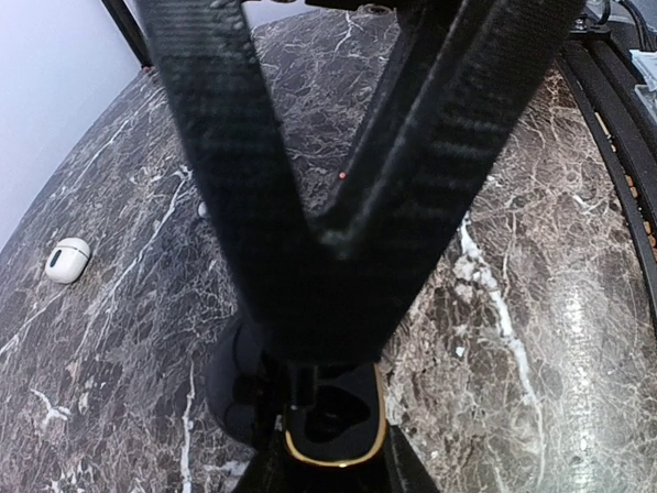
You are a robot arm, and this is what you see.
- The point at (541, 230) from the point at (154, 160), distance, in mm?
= 369
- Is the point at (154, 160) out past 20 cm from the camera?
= yep
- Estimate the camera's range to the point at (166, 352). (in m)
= 0.212
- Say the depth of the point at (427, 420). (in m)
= 0.146
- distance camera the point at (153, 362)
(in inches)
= 8.3
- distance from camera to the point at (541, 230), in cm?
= 18.1
